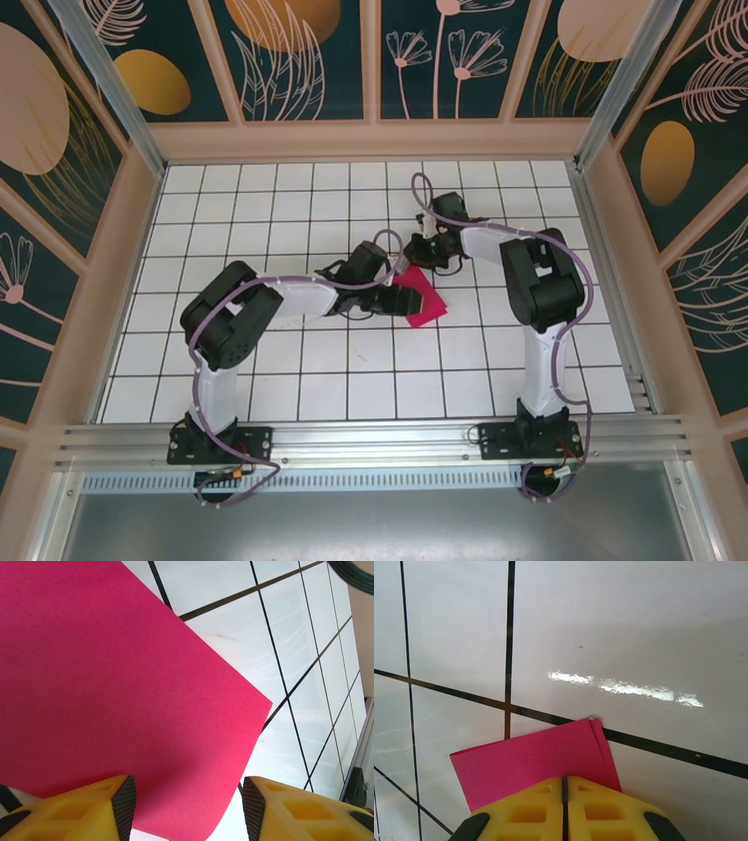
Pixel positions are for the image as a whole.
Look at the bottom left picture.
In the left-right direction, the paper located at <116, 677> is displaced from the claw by 3.2 cm to the left.
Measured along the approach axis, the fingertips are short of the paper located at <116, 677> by 2.7 cm.
